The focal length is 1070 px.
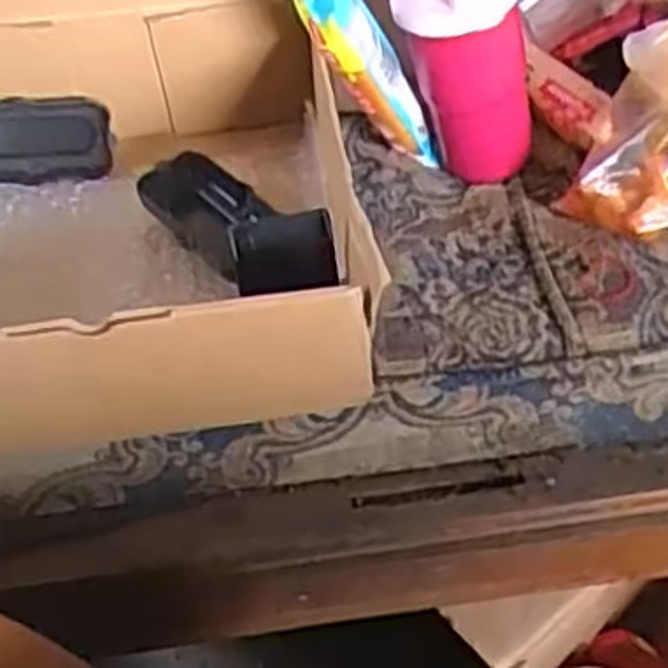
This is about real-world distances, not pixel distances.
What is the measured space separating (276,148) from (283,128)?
1.4 cm

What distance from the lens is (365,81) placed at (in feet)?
2.07

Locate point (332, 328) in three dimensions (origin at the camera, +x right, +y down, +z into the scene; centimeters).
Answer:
(-0.1, -0.3, 50.6)

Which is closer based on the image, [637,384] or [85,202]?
[637,384]

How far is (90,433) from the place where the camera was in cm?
55.6

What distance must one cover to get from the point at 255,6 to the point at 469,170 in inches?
6.80

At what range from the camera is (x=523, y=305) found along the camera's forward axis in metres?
0.62

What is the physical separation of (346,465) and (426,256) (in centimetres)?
14.2

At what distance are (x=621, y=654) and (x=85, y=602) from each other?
39.4cm

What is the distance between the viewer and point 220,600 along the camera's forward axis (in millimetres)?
615

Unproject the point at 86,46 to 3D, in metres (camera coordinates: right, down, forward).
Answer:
(-0.154, -0.179, 0.668)

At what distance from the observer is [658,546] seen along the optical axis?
2.047ft

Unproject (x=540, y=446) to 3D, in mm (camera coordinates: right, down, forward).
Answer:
(117, 64, 604)

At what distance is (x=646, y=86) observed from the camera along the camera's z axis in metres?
0.66

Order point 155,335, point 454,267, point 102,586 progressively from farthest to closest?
point 454,267 > point 102,586 > point 155,335

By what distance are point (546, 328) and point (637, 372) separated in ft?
0.18

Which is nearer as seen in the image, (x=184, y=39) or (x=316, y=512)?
(x=316, y=512)

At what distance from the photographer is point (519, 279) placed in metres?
0.64

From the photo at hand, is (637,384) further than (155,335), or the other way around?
(637,384)

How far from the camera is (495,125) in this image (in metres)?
0.66

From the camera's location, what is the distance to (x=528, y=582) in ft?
2.07

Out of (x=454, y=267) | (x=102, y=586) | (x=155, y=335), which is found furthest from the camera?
(x=454, y=267)

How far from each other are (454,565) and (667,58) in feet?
1.09
